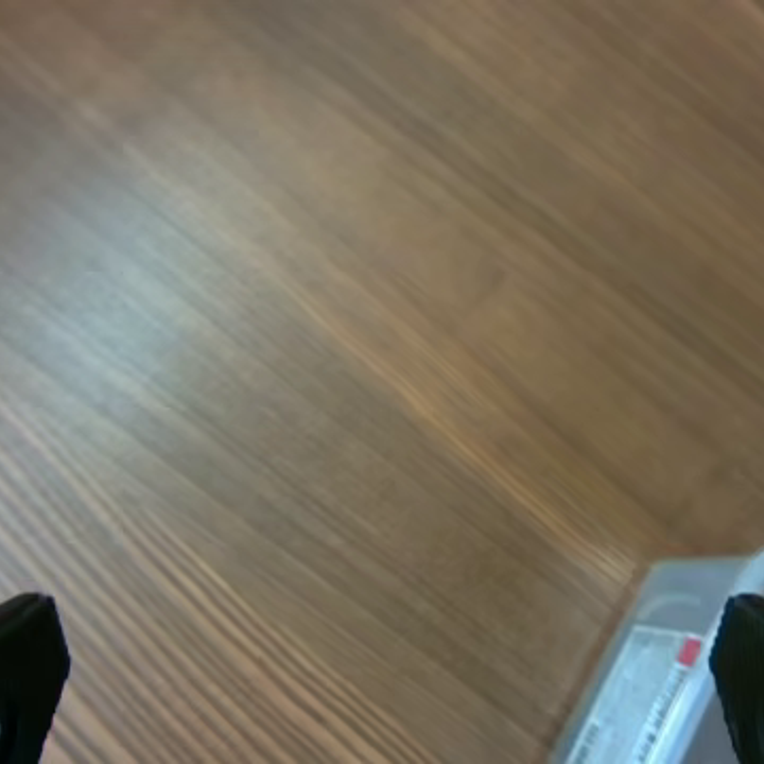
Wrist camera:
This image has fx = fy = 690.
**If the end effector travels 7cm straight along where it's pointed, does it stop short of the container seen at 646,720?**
yes

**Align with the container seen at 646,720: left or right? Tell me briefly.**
For alignment with the container seen at 646,720, the direction of travel is right.

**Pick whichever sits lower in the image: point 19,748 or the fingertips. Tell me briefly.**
Point 19,748 is lower in the image.

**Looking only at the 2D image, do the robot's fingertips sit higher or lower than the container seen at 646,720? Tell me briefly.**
The robot's fingertips are higher in the 2D image.

